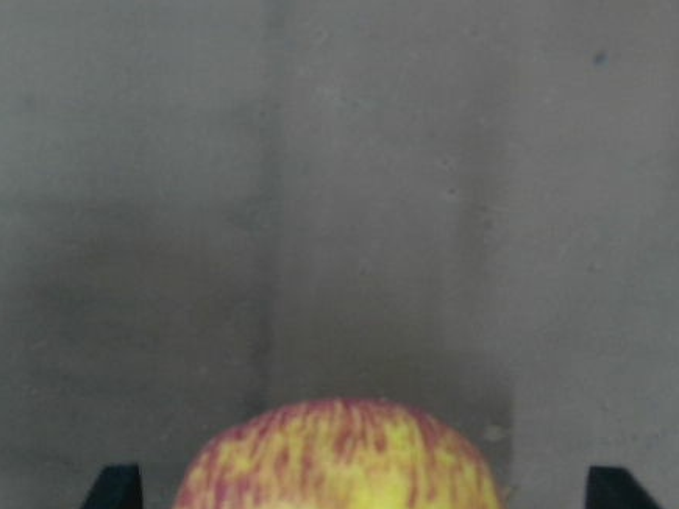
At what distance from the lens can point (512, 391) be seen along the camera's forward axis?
0.15m

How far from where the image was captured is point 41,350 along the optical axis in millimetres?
152

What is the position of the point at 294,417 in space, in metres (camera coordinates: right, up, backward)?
(-0.008, -0.027, -0.122)

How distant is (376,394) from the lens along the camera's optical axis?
152mm

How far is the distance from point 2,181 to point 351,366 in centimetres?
8.0

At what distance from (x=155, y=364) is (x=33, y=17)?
0.07 metres

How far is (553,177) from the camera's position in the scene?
141mm

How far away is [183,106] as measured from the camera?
5.48 inches

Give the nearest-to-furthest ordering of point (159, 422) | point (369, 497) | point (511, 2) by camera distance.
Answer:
point (369, 497) < point (511, 2) < point (159, 422)

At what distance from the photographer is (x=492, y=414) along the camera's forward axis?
0.502ft

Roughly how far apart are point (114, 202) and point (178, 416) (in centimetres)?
4.7

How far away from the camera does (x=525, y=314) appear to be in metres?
0.15

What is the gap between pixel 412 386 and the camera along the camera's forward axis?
15.2 cm

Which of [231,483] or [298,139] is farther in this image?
[298,139]

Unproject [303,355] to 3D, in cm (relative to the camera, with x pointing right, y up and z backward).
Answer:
(-0.7, -2.1, -15.1)

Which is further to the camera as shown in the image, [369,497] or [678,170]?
[678,170]

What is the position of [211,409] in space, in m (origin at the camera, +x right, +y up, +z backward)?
(-0.027, -0.033, -0.154)

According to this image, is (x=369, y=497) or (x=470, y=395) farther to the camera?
(x=470, y=395)

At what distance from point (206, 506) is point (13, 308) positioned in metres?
0.07

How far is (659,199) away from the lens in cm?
14.2

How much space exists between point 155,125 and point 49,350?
0.175 feet

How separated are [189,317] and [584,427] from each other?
0.08 metres

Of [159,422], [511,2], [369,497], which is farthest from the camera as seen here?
[159,422]
